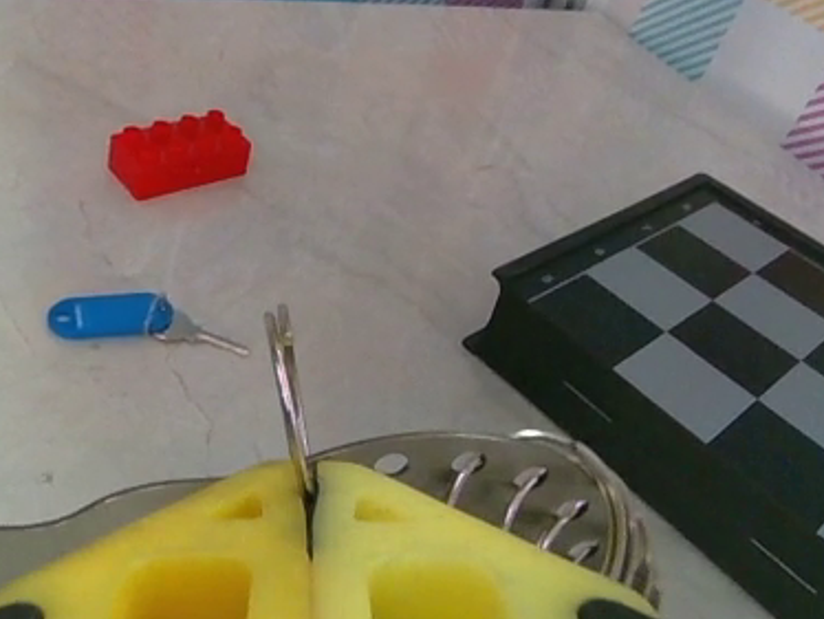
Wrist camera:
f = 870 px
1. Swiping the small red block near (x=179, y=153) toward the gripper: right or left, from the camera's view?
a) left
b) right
b
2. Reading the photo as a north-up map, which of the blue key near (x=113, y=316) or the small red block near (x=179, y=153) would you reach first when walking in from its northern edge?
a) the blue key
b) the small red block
b
